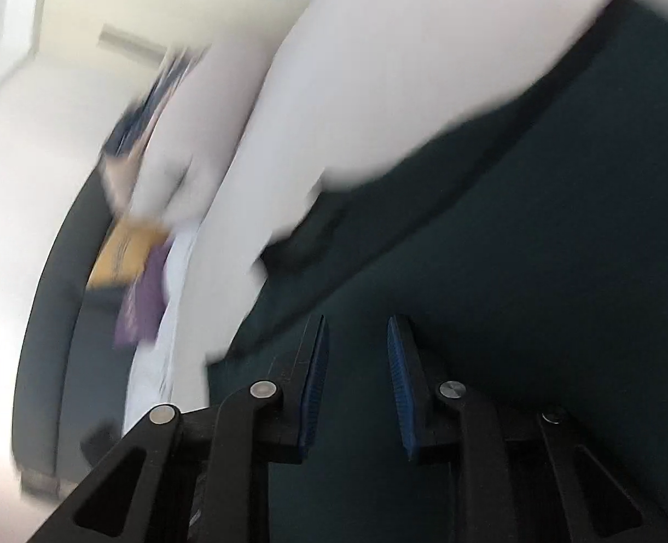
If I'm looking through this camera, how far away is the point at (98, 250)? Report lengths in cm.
About 144.6cm
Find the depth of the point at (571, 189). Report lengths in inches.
About 3.2in
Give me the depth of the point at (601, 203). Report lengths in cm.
About 7.4cm
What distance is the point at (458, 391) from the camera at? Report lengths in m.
About 0.077m
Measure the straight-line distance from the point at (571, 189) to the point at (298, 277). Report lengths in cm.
About 17.1cm
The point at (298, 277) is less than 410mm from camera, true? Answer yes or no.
Yes
